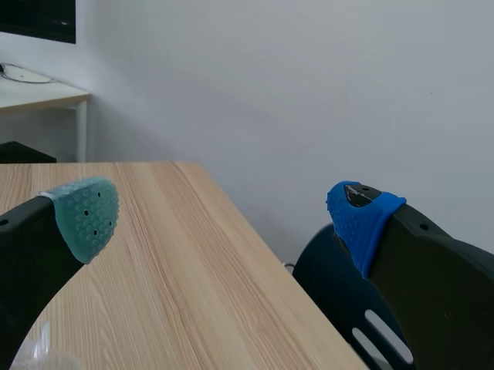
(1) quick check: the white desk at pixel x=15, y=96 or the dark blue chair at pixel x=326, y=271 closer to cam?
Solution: the dark blue chair
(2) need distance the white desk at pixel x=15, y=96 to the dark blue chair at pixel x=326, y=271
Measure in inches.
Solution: 44.7 in
